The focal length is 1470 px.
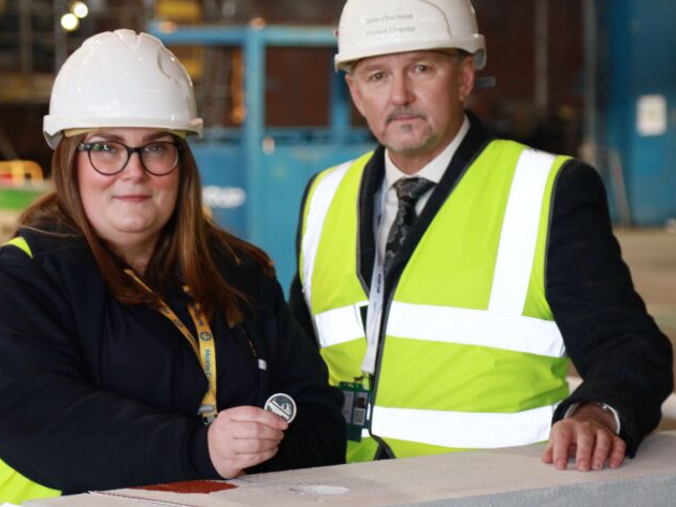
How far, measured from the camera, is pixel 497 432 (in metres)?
3.41

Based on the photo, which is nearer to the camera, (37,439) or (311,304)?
(37,439)

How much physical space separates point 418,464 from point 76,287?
2.39ft

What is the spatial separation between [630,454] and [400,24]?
1395 mm

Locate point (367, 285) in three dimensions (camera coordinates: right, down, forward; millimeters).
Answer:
(70, 77, 3583)

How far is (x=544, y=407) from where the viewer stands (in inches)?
135

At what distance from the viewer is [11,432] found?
2631 millimetres

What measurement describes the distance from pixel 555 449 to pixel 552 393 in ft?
2.86

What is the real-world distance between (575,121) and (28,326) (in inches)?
974

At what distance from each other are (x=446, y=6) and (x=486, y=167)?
0.44m

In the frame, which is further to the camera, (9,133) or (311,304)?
(9,133)

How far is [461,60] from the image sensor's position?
3728 mm

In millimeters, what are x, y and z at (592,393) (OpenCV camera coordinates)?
(516, 285, 3008)

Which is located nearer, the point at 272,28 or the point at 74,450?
the point at 74,450

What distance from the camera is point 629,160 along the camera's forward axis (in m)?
25.1

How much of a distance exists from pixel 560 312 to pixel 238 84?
13661mm

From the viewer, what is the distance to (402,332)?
347 centimetres

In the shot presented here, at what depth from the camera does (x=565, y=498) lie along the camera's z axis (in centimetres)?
235

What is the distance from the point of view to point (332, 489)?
233cm

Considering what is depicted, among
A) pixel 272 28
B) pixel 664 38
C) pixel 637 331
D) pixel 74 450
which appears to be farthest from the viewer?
pixel 664 38

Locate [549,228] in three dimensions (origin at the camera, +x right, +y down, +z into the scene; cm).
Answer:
(48, -6, 336)

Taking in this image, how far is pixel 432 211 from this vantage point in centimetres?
350

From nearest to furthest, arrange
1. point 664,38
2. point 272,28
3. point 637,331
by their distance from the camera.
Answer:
point 637,331 → point 272,28 → point 664,38
